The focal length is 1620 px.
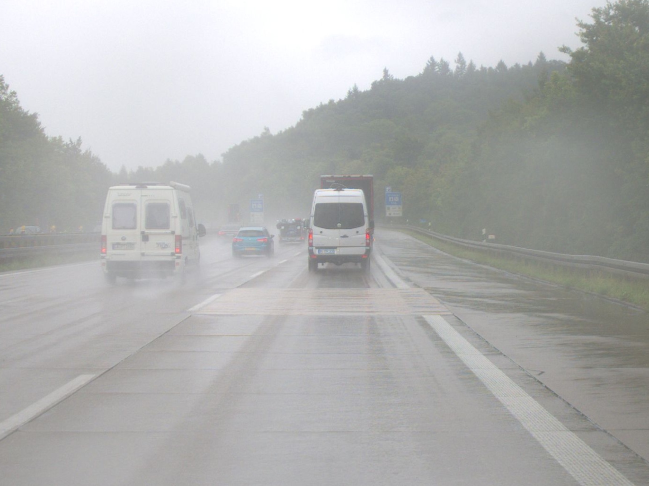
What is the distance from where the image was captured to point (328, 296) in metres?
49.9

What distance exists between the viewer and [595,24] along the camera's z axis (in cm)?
6133

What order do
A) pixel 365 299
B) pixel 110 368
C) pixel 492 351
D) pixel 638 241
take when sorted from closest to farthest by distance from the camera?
pixel 110 368, pixel 492 351, pixel 365 299, pixel 638 241

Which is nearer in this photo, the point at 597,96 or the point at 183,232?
the point at 183,232

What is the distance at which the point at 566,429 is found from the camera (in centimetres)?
1206

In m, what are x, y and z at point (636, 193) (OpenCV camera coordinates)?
(10.17, -1.60, 52.63)

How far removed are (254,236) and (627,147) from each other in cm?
2099

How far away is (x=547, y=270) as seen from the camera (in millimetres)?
44558

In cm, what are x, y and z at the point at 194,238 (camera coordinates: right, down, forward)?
(-304, -11, 3815)

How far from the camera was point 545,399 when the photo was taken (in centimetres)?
1395

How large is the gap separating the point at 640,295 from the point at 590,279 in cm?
669

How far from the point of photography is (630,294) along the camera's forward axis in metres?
30.8

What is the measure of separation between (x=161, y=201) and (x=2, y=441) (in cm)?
2691

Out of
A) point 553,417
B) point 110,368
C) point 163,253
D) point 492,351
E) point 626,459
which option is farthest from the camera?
point 163,253

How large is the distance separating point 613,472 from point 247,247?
63217mm

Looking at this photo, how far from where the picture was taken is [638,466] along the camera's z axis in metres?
10.2

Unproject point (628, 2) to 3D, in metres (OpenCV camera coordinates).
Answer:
(11.75, -9.24, 62.47)

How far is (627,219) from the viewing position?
190ft

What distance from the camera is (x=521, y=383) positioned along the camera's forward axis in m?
15.3

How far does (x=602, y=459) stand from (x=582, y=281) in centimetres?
2699

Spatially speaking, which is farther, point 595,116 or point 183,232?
point 595,116

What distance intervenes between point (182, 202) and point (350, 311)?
42.9 ft

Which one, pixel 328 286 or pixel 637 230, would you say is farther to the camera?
pixel 637 230
